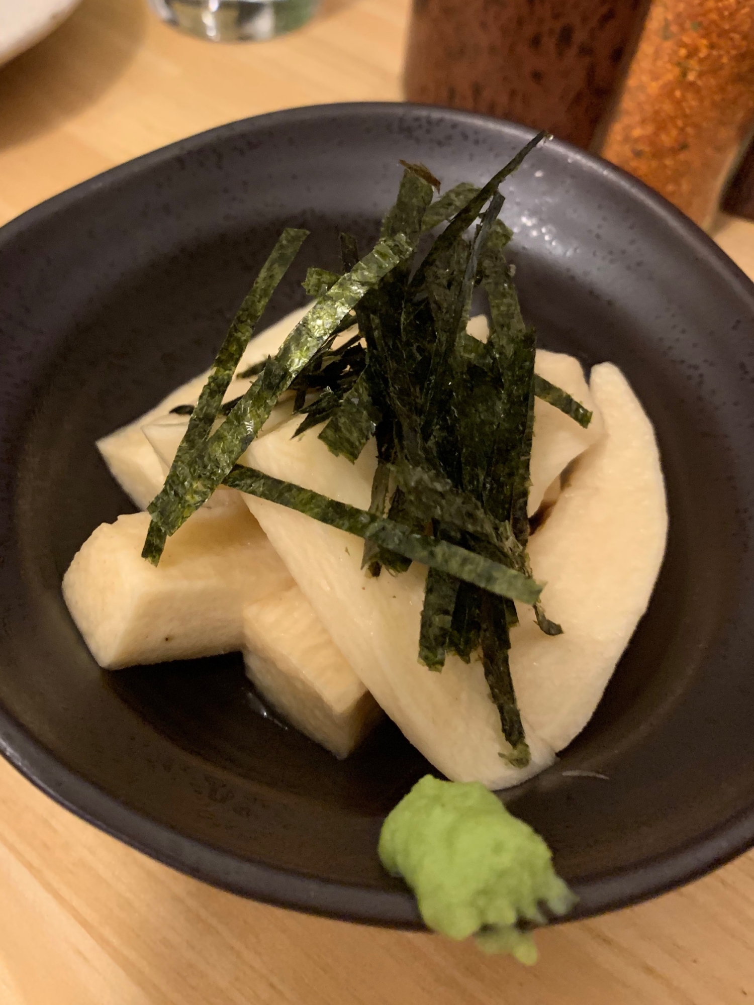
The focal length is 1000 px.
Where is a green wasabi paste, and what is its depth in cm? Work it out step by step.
Location: (471, 865)
Endpoints: (401, 801), (542, 923)
Span in the image = sqrt((542 - 401)^2 + (923 - 801)^2) = 186 px
Physical span: about 2.0 cm
Distance from the camera = focal length * physical span / span in the image = 1000 * 2.0 / 186 = 10.8 cm
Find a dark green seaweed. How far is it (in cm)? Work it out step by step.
Location: (268, 391)
Endpoints: (151, 560), (398, 234)
Span in the image = sqrt((398 - 151)^2 + (560 - 234)^2) = 409 px
Physical span: about 5.5 cm
Distance from the camera = focal length * physical span / span in the image = 1000 * 5.5 / 409 = 13.4 cm
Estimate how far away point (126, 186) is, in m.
0.17
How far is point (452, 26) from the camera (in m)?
0.20
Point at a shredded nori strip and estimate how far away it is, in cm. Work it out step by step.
Location: (220, 382)
Endpoints: (145, 557), (289, 228)
Span in the image = sqrt((289 - 145)^2 + (557 - 228)^2) = 359 px
Physical span: about 5.0 cm
Distance from the camera = focal length * physical span / span in the image = 1000 * 5.0 / 359 = 13.9 cm
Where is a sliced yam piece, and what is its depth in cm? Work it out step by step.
Location: (592, 568)
Endpoints: (550, 742), (622, 375)
Span in the image = sqrt((622 - 550)^2 + (742 - 375)^2) = 374 px
Physical span: about 5.5 cm
Distance from the camera = focal length * physical span / span in the image = 1000 * 5.5 / 374 = 14.7 cm
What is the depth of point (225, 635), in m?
0.15
